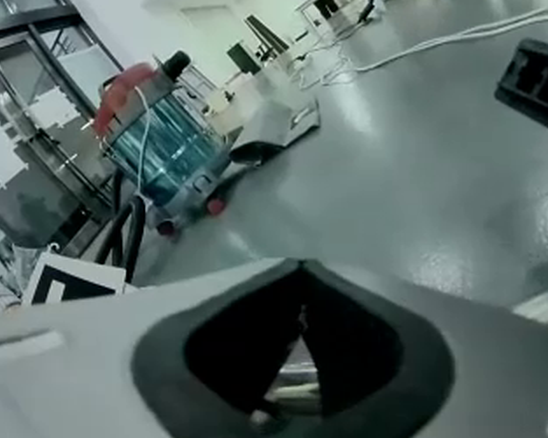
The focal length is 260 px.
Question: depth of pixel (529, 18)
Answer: Around 25.6 centimetres.

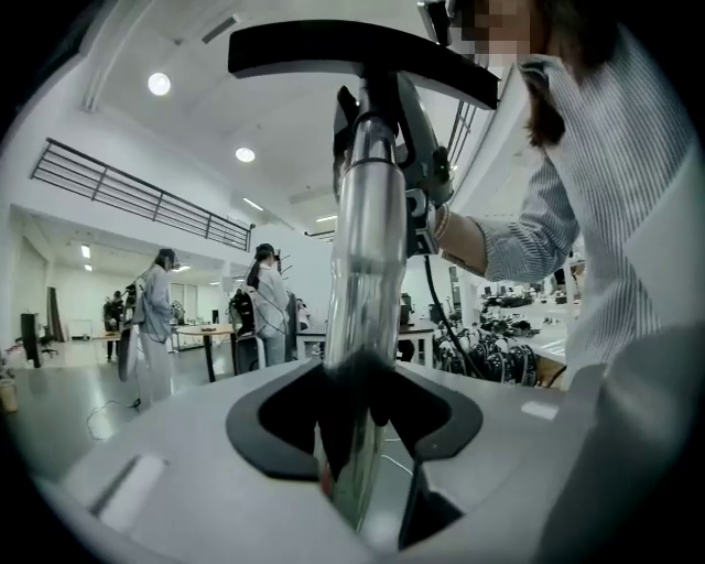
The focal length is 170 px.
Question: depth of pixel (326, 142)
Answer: Around 422.3 centimetres.

